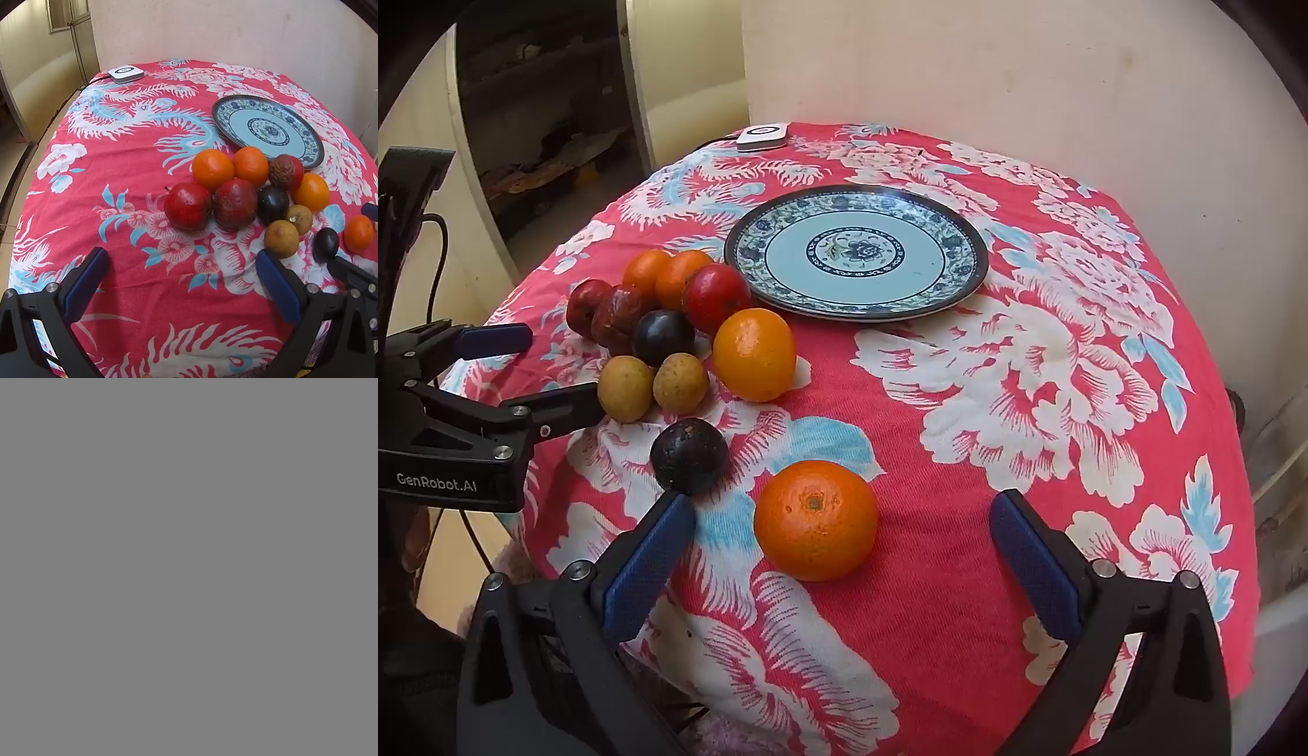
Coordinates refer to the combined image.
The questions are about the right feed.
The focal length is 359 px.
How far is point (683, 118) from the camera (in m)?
1.118
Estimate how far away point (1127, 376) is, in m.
0.149
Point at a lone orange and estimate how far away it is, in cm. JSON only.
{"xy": [816, 519], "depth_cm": 8.3}
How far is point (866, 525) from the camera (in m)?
0.087
